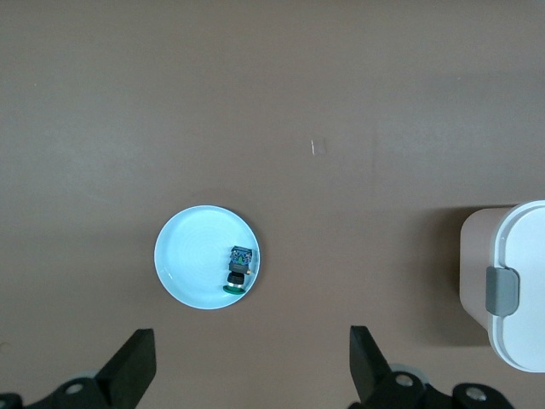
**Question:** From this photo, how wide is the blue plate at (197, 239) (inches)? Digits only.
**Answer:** 7.2

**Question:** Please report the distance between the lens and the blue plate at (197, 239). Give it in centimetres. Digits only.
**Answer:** 58.7

